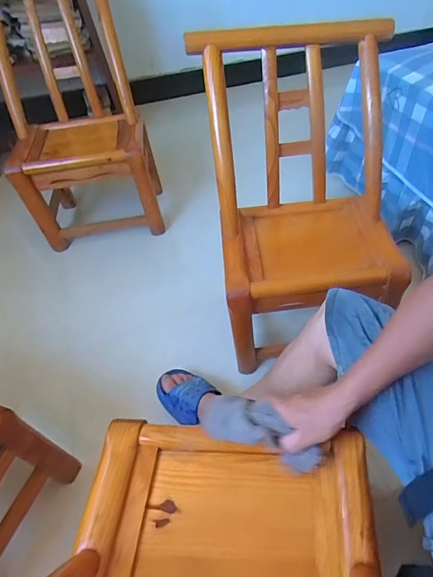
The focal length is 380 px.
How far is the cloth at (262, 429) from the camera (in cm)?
54.4
